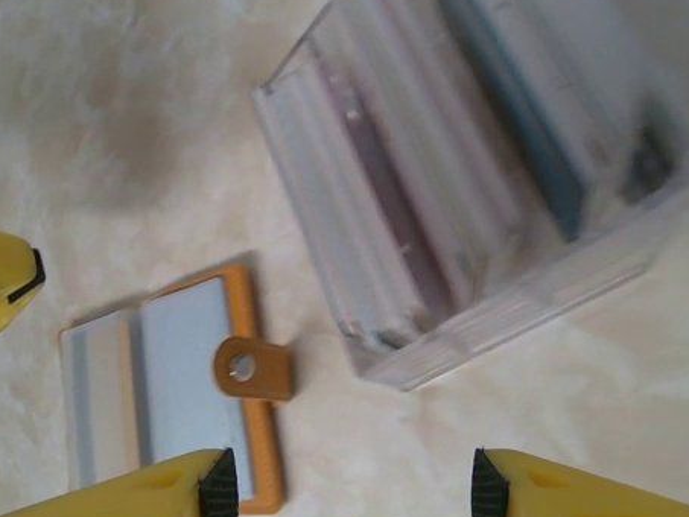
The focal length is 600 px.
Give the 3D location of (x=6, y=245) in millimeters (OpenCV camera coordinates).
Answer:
(-117, -4, 208)

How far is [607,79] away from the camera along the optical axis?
0.347ft

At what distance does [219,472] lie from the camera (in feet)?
0.28

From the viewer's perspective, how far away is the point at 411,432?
0.693ft

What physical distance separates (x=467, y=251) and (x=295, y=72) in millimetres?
83

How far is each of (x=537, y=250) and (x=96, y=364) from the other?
0.26 meters

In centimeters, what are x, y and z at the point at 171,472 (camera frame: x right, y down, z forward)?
(-2.4, 2.9, 8.2)

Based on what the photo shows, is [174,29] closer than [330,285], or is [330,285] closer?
[330,285]

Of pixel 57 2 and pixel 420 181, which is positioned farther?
pixel 57 2

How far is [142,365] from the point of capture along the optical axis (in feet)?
0.95

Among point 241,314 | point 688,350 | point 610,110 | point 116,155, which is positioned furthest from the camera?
point 116,155

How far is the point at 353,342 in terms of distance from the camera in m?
0.16

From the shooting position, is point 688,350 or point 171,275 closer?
point 688,350

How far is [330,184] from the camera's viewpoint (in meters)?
0.17

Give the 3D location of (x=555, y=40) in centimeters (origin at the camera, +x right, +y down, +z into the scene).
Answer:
(4.0, -4.1, 11.1)

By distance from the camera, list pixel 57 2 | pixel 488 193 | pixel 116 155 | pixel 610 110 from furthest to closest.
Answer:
pixel 57 2
pixel 116 155
pixel 488 193
pixel 610 110

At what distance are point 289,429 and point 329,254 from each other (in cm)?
10.9

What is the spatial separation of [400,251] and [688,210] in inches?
3.24

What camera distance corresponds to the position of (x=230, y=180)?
27.7 cm

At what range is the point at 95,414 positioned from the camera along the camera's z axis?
1.001 feet

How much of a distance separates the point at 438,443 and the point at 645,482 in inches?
2.56

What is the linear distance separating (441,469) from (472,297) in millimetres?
92

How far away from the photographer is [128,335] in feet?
0.97
